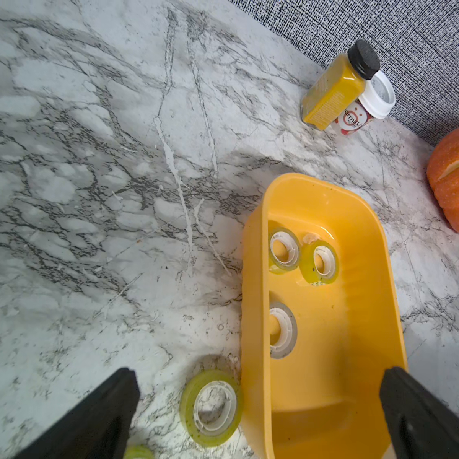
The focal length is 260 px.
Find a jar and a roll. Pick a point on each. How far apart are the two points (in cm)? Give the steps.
Jar: at (373, 106), depth: about 34.5 cm
Roll: at (212, 384), depth: about 20.2 cm
Offset across the image: about 33.3 cm
Depth offset = 34.5 - 20.2 = 14.3 cm
Total distance = sqrt(offset across the image^2 + depth offset^2) = sqrt(33.3^2 + 14.3^2) = 36.2 cm
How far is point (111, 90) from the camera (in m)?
0.239
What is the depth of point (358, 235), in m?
0.297
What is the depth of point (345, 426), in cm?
25.4
